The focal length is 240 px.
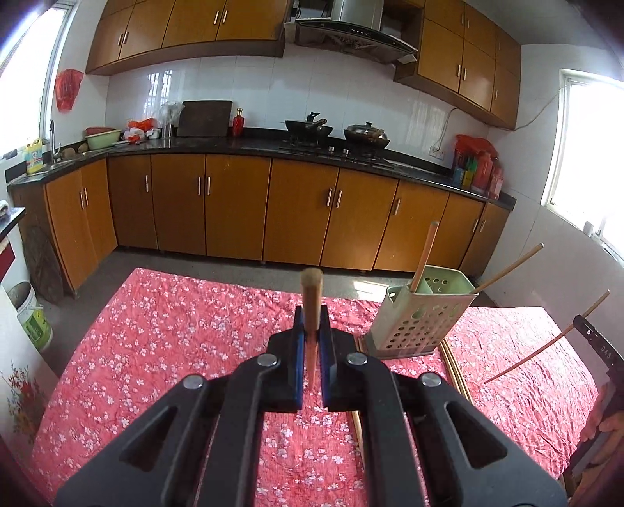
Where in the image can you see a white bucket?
(32, 316)

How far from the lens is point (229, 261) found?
1551mm

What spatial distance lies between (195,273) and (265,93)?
4.475 feet

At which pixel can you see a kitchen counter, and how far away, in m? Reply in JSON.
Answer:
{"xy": [253, 146], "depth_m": 1.255}

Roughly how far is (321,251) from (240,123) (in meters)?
1.091

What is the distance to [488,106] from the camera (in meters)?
1.210

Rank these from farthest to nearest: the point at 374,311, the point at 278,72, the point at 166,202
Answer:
1. the point at 278,72
2. the point at 166,202
3. the point at 374,311

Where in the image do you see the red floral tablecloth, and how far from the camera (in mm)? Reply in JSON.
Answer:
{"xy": [176, 330], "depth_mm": 309}

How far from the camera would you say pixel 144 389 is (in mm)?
212

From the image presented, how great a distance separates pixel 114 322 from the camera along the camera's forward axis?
0.279 meters

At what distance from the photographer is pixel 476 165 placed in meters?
1.556

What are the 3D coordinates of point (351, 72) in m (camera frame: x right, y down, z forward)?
(0.309, -1.373, 1.411)

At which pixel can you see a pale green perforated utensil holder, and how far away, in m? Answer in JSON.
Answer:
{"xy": [419, 316], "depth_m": 0.289}

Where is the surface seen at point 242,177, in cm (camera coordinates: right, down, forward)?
(-37.8, -42.3, 123.6)

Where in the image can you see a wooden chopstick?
(311, 296)

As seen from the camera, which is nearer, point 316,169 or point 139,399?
point 139,399

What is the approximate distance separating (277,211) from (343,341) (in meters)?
1.323

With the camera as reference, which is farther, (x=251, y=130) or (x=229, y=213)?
(x=251, y=130)

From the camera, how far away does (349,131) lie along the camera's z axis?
1.389 m

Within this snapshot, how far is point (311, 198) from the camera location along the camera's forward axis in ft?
4.390

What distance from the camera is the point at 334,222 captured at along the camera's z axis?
4.692ft

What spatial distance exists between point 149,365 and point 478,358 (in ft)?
1.815
